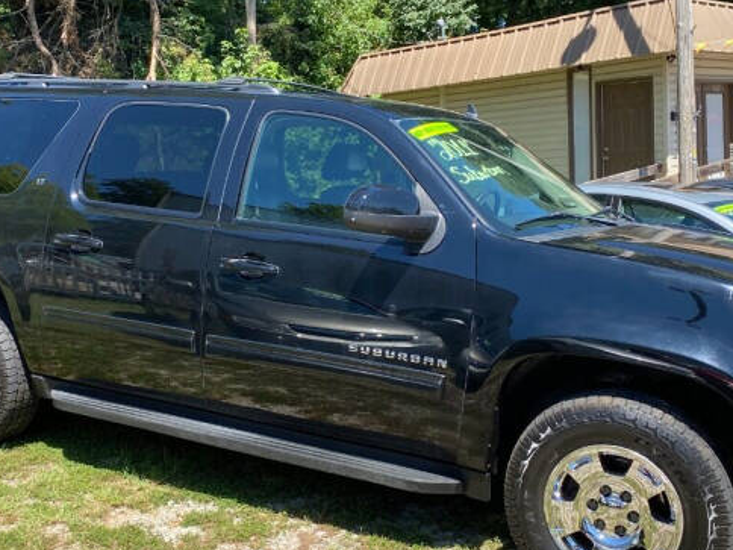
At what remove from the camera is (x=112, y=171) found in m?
4.32

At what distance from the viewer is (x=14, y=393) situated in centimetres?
457

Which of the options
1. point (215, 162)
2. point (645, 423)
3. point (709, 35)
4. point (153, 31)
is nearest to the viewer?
point (645, 423)

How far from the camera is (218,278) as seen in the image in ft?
12.6

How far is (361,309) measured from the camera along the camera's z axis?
3528 millimetres

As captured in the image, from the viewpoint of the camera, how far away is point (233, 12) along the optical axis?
2301 centimetres

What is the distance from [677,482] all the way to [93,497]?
262 cm

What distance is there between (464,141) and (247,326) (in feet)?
4.17

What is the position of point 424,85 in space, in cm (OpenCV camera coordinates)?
(118, -383, 1791)

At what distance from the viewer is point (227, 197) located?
12.9 feet

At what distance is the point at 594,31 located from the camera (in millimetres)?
15414

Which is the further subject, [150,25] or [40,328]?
[150,25]

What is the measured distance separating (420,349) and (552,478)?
2.20 feet

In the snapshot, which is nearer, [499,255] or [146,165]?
[499,255]

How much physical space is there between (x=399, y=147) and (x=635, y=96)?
44.0ft

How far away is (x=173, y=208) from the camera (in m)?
4.07

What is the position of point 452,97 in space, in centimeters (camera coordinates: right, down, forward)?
(181, -374, 1866)

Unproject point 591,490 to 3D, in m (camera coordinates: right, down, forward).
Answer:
(0.80, 0.76, 3.19)

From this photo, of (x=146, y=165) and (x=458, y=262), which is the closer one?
(x=458, y=262)

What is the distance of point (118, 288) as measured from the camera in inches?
163

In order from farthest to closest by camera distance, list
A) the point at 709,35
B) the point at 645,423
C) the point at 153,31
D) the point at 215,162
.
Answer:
1. the point at 153,31
2. the point at 709,35
3. the point at 215,162
4. the point at 645,423

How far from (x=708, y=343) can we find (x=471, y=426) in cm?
91

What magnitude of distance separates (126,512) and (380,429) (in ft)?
4.29
